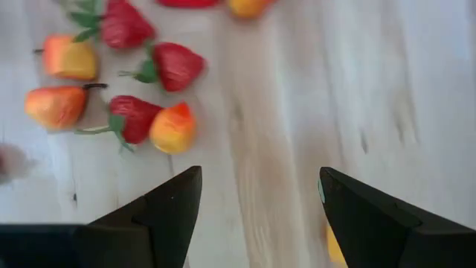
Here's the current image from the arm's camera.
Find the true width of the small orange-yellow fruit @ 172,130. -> My estimate is 3.0 cm.
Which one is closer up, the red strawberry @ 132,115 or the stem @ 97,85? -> The closer one is the red strawberry.
